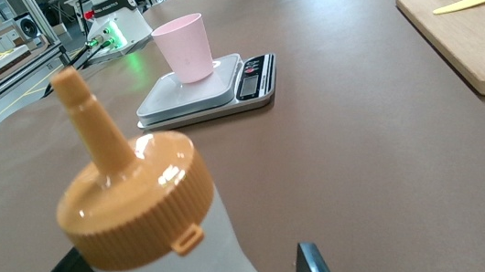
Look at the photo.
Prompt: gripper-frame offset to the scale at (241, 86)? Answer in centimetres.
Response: 3.8 to the right, 7.1 up, 34.1 forward

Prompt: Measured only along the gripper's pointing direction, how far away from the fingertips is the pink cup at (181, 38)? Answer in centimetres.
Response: 33.2

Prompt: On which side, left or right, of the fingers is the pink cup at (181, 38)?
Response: left

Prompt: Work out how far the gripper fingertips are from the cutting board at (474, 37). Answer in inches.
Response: 15.8

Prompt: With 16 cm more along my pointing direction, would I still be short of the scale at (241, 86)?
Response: Yes.

